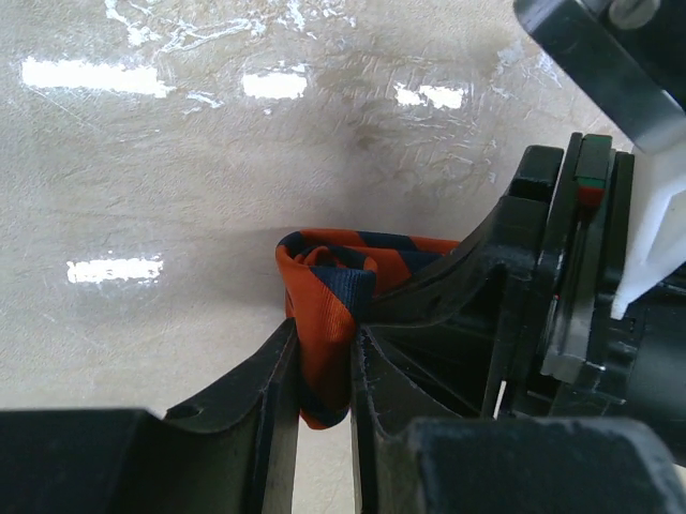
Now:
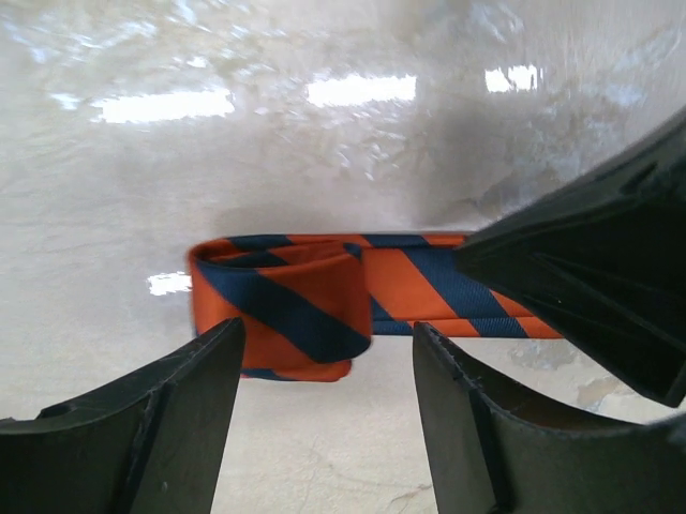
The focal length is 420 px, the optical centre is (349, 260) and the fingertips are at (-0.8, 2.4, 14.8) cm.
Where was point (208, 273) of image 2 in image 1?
[320, 269]
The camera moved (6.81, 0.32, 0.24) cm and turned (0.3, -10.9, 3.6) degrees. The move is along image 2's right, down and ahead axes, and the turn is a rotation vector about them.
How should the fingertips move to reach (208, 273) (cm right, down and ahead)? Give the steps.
Same point in image 1: (320, 269)
Lens distortion: small
Without the rotation = (320, 269) rotated by (-0.3, 10.9, -3.6) degrees = (401, 271)
Shift in x = 401 - 208 = 193 px
Pixels from centre = 401 - 349 = 52 px
Depth = (focal length · move right - pixels from centre · move ahead) / shift = (420 · 6.81 - 52 · 0.24) / 193 = (2860.2 - 12.48) / 193 = 2847.72 / 193 = 14.8 cm
Right of the camera = (x - centre x) · depth / focal length = (208 - 349) · 14.8 / 420 = -5.0 cm
Down from the camera = (y - centre y) · depth / focal length = (273 - 260) · 14.8 / 420 = 0.5 cm
From the fingertips = (right, down, depth) - fingertips = (-5.0, 0.5, 14.8) - (-0.8, 2.4, 14.8) = (-4.2, -1.9, 0.0) cm
Between the fingers? maybe
